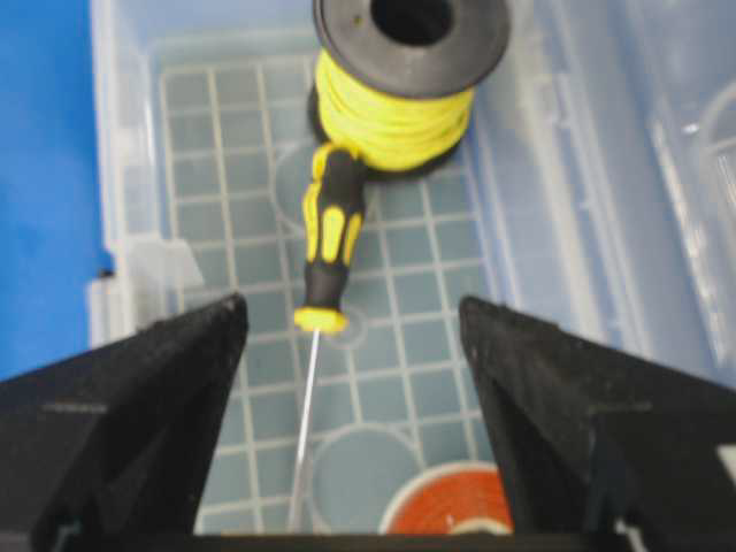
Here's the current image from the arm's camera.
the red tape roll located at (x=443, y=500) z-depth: 32.7 cm.
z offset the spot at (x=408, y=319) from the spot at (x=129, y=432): 26.4 cm.
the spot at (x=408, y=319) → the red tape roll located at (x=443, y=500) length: 8.6 cm.
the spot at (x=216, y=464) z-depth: 33.5 cm.
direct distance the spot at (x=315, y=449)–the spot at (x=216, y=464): 4.5 cm.
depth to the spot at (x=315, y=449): 34.0 cm.
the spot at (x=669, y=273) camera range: 35.5 cm.
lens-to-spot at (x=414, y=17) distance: 31.9 cm.
